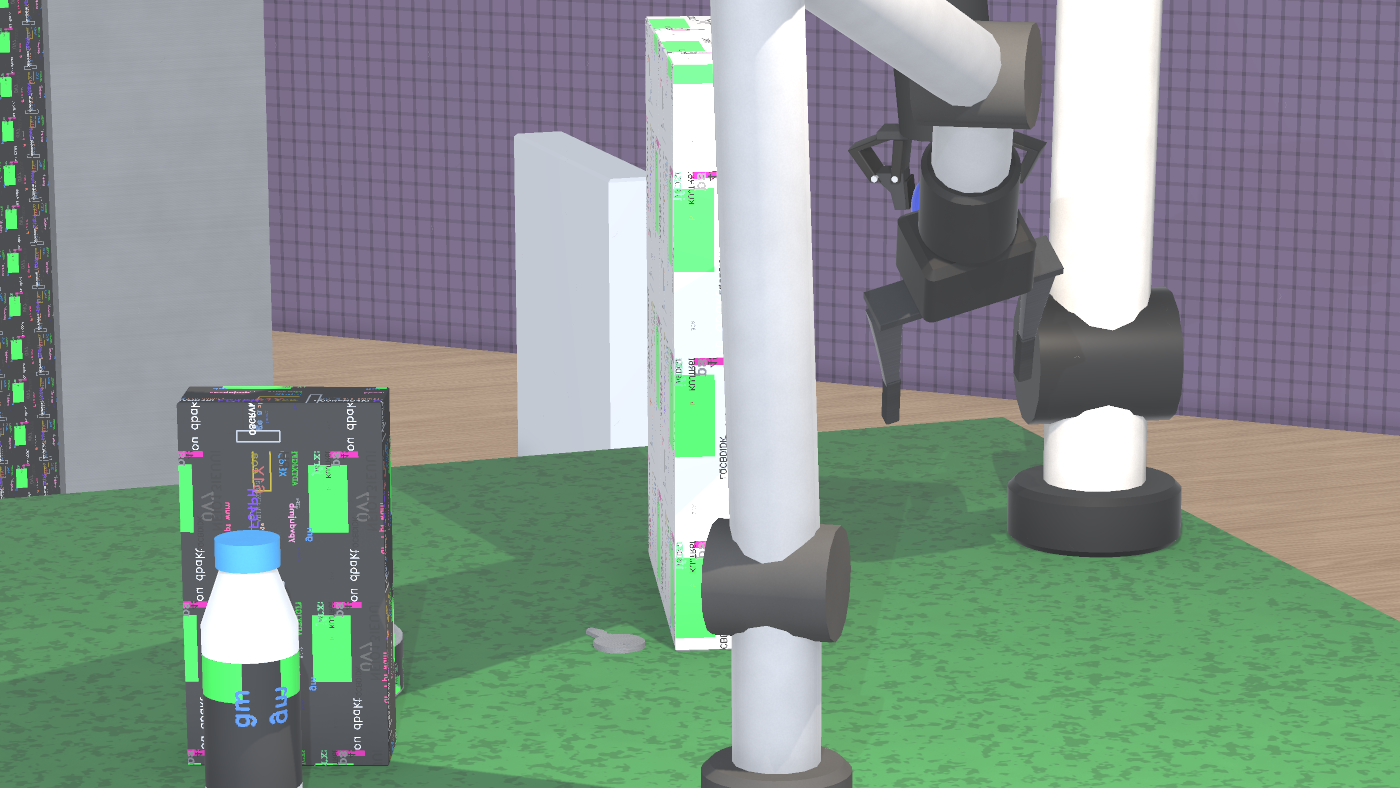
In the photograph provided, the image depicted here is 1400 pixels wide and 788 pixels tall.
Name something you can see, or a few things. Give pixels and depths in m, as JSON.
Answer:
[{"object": "key", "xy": [615, 642], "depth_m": 2.157}]

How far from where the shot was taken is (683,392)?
2.122 meters

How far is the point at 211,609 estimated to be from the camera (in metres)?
1.854

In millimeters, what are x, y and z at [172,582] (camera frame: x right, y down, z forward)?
(-299, 107, 2294)

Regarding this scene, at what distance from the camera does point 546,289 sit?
203.96 inches

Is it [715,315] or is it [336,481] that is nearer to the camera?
[336,481]

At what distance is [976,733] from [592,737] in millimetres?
190

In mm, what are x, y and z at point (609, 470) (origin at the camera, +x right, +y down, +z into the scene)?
(-57, 48, 2558)

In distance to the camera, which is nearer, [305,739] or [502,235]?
[305,739]

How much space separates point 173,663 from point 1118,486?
572 millimetres

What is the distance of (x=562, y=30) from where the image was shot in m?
5.903

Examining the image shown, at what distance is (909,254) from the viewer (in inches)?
83.18

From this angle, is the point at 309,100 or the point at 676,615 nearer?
the point at 676,615

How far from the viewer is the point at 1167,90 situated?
5528 millimetres

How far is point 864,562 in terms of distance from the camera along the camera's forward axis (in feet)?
7.651

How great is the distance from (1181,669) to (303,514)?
0.486 meters

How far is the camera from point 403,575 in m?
2.307

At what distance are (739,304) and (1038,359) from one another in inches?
23.06
